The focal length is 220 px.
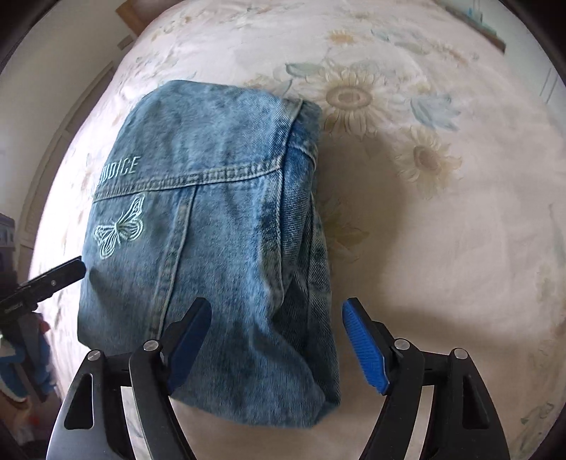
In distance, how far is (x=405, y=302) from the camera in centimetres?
13.6

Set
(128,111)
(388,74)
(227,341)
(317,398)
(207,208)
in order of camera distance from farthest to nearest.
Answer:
1. (128,111)
2. (388,74)
3. (207,208)
4. (227,341)
5. (317,398)

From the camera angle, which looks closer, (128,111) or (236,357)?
(236,357)

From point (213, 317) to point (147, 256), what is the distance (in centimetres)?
7.2

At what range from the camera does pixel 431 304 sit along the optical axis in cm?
12.9

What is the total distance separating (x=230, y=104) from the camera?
0.168m

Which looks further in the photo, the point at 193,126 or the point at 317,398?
the point at 193,126

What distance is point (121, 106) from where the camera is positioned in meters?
0.452

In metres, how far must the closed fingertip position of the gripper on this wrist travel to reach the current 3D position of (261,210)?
0.056

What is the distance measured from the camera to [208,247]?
5.67 inches

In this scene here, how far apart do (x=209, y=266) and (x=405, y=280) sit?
0.461 feet

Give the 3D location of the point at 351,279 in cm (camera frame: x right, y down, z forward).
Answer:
(5.4, 2.8, 15.3)

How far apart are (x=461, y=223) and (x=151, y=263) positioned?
246 millimetres

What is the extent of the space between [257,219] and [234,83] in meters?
0.266

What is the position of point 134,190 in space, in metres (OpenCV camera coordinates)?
(-0.134, -0.047, 0.167)

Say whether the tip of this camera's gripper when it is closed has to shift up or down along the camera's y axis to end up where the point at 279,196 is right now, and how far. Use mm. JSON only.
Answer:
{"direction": "up", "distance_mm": 63}

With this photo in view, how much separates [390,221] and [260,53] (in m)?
0.343

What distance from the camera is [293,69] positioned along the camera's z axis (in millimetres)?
231

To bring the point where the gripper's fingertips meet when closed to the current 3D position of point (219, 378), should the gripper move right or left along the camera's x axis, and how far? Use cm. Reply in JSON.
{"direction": "left", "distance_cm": 3.7}

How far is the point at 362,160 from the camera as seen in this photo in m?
0.175

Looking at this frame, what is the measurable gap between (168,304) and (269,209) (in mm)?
94

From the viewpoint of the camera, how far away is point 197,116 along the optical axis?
178mm

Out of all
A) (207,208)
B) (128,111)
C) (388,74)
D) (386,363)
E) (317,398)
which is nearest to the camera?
(386,363)

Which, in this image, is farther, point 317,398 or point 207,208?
point 207,208

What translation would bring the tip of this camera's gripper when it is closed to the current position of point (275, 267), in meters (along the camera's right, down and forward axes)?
(-0.003, -0.022, -0.009)

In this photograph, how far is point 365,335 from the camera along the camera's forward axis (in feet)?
0.269

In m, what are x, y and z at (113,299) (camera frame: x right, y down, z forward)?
(-0.134, 0.047, 0.136)
